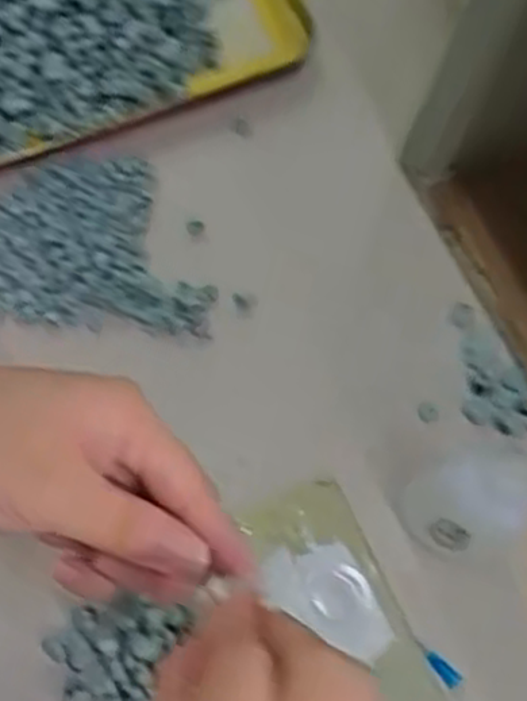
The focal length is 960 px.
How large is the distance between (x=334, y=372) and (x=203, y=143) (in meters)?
0.13

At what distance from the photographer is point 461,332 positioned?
45.4 cm

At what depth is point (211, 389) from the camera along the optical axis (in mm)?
428

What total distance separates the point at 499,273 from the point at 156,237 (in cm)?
15.7

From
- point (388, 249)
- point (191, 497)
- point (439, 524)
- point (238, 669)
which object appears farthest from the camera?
point (388, 249)

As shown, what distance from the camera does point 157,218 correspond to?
455 millimetres

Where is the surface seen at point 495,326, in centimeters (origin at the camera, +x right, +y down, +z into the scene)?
(10.4, -1.0, 45.7)

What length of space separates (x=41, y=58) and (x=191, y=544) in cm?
27.0

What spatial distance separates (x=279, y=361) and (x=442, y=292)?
84 millimetres

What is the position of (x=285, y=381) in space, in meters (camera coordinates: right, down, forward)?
(0.009, 0.015, 0.435)

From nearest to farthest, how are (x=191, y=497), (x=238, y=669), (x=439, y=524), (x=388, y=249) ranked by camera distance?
(x=238, y=669)
(x=191, y=497)
(x=439, y=524)
(x=388, y=249)

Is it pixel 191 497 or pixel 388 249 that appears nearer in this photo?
pixel 191 497

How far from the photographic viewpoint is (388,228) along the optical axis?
18.44 inches

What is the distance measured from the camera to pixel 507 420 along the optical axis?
0.44 meters

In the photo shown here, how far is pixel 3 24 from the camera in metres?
0.47

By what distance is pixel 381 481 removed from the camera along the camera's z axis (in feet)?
1.37

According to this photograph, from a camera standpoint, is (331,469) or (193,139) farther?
(193,139)

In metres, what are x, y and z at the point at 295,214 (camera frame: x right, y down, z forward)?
(0.014, -0.063, 0.469)

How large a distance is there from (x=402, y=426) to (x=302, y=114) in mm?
169

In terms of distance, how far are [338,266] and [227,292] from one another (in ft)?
0.17

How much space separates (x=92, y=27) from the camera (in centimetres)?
47.8

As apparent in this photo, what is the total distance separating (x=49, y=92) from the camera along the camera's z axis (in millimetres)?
466
